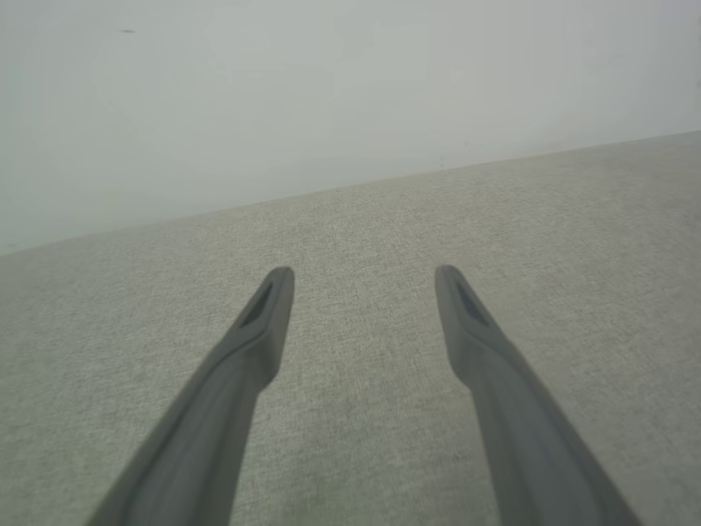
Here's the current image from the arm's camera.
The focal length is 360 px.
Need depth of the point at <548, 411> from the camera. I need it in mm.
60 millimetres

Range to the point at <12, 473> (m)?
0.161 metres

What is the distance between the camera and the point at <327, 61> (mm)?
446 millimetres

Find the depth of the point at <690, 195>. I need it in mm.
262 millimetres

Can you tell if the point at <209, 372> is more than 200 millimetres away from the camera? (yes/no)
no

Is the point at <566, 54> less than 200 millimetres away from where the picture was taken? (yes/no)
no

